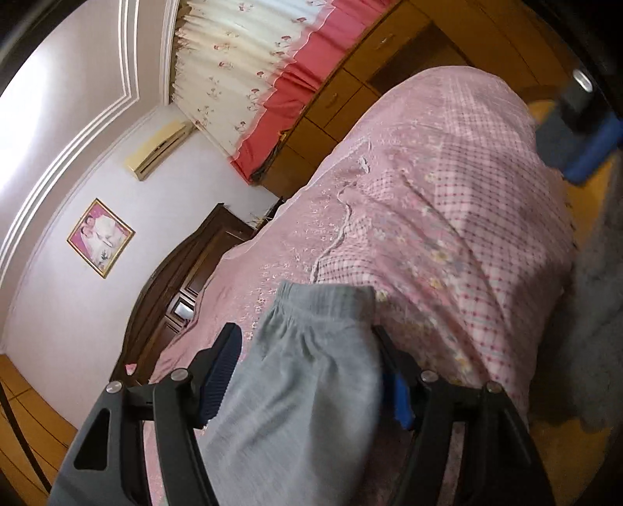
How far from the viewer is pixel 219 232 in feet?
7.160

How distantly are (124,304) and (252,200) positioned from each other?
1.660m

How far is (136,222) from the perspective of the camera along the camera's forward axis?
188.5cm

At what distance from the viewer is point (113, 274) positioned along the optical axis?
171.5cm

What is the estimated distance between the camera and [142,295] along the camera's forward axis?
178.2cm

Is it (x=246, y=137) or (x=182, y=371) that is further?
(x=246, y=137)

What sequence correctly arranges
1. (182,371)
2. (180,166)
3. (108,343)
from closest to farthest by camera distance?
(182,371), (108,343), (180,166)

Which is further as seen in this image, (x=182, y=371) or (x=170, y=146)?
(x=170, y=146)

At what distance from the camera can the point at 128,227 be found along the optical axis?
1845mm

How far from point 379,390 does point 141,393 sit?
91mm

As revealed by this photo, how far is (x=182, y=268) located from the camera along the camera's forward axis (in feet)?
6.509

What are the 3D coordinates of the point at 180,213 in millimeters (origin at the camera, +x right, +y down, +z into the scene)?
(-1184, -508, 2087)

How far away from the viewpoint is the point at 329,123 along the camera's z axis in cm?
138.8

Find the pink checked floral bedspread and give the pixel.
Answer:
[448, 218]

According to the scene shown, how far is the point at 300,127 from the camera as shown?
60.58 inches

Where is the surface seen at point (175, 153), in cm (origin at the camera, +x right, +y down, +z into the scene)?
(-137.0, -121.1, 213.2)

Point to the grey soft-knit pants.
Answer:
[304, 374]

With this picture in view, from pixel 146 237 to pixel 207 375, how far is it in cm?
235.0

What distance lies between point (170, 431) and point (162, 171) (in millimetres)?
2663
